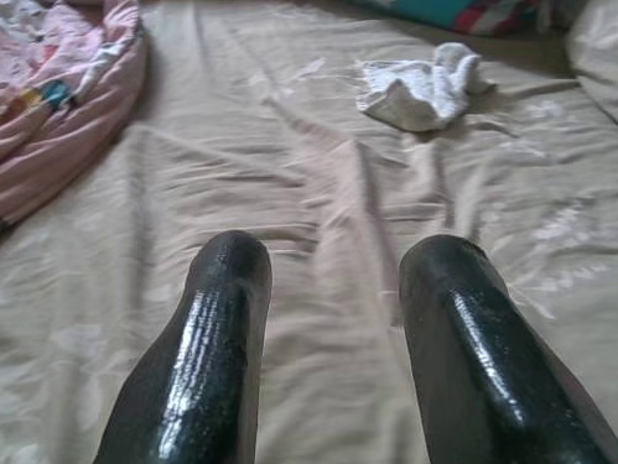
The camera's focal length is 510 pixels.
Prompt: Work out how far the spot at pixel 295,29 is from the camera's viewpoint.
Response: 775 millimetres

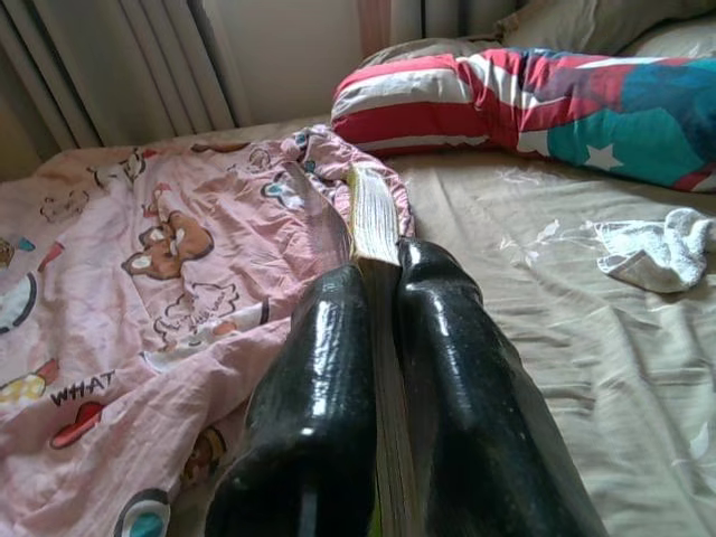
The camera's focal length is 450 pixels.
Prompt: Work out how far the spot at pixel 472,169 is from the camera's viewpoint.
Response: 940 millimetres

